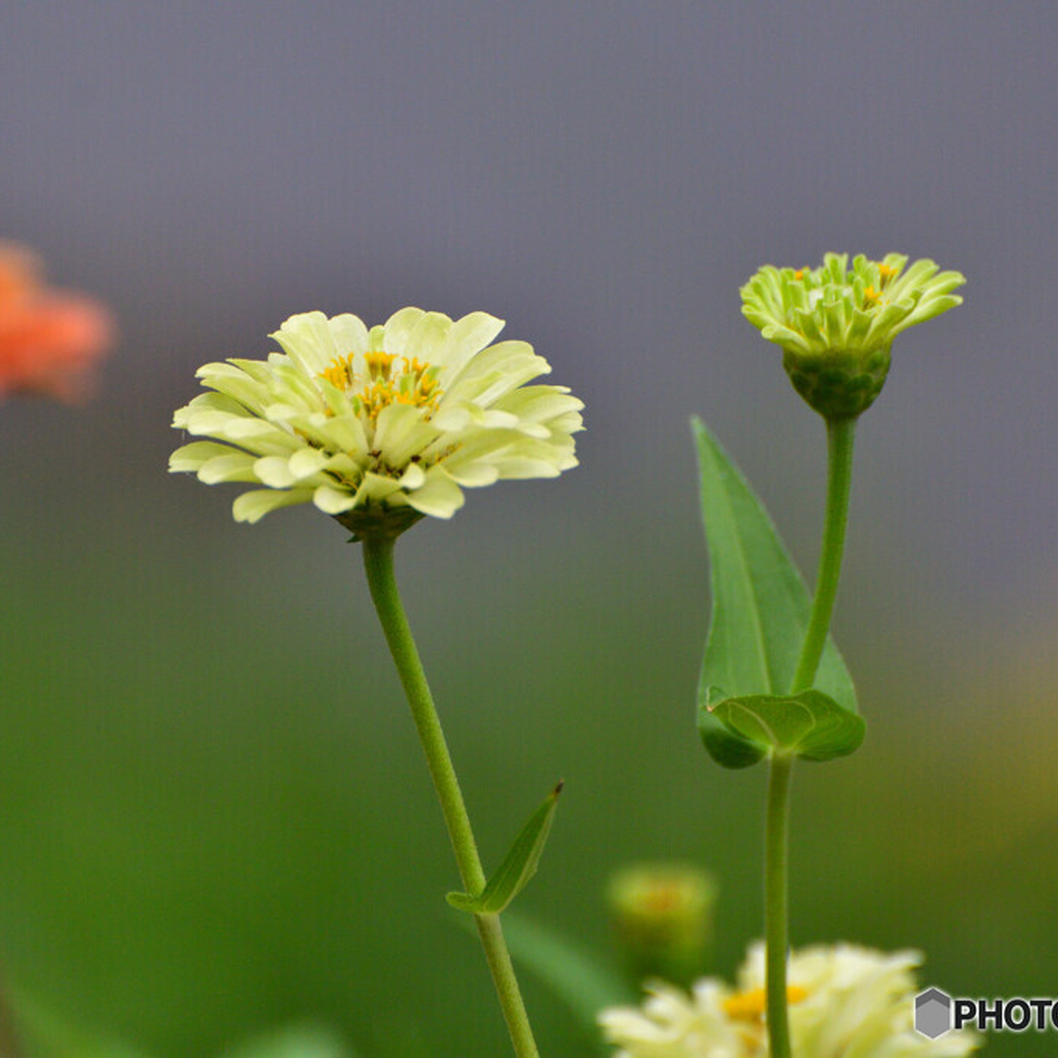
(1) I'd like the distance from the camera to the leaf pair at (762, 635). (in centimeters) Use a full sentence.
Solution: In this image, the depth of the leaf pair at (762, 635) is roughly 32.8 cm.
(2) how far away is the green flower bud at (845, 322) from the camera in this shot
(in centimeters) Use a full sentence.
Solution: Measured from the camera, the green flower bud at (845, 322) is 30.2 cm away.
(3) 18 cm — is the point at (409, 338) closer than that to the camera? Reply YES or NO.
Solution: NO.
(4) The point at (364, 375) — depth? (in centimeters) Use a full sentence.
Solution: The range from the camera to the point at (364, 375) is 31.0 cm.
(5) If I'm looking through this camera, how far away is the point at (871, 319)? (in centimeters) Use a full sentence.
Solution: The point at (871, 319) is at a depth of 30.1 cm.
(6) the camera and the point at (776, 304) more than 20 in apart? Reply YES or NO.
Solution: NO.
